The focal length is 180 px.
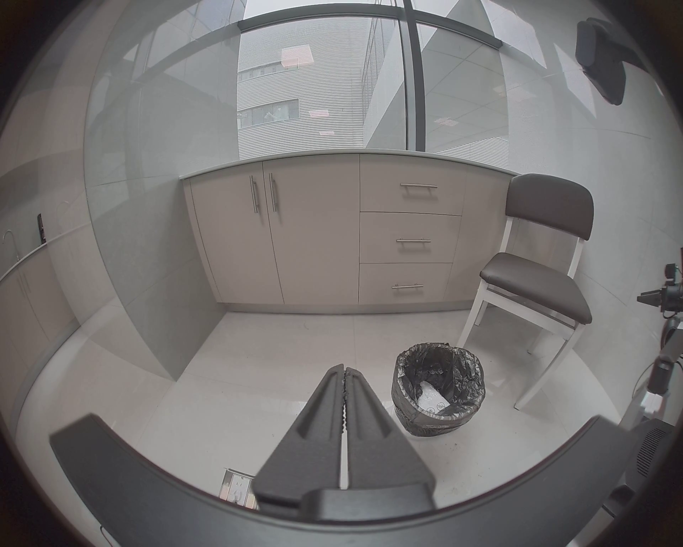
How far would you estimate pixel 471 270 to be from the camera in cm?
81.0

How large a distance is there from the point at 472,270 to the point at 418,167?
57.4cm

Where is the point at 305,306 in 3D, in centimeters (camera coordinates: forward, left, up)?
(98.6, 19.8, -17.7)

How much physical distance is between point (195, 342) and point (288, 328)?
1.577ft

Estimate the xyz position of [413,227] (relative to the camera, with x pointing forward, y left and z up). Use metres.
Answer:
(0.723, -0.300, 0.193)

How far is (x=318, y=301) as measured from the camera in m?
0.900

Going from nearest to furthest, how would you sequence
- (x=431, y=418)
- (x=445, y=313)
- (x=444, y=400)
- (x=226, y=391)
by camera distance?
(x=431, y=418), (x=444, y=400), (x=226, y=391), (x=445, y=313)

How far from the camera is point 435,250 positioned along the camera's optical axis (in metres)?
0.768

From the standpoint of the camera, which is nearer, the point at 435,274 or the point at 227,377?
the point at 227,377

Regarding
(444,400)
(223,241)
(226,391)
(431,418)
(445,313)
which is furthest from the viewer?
(445,313)

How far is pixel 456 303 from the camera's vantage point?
961mm

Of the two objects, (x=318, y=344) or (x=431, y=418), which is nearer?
(x=431, y=418)

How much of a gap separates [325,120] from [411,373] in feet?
4.497

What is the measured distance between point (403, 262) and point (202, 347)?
1.068 metres

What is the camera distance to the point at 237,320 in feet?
3.140

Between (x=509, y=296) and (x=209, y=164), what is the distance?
1440 millimetres

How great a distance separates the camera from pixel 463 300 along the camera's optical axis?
89.7 centimetres

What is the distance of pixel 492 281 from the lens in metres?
0.444

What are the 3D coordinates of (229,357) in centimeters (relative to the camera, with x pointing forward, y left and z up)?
(72.1, 51.7, -38.7)

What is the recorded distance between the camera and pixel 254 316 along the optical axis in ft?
3.254

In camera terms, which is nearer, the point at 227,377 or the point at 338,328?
the point at 227,377

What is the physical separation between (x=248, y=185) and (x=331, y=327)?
0.758 metres

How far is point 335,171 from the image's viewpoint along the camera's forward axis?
0.631 meters
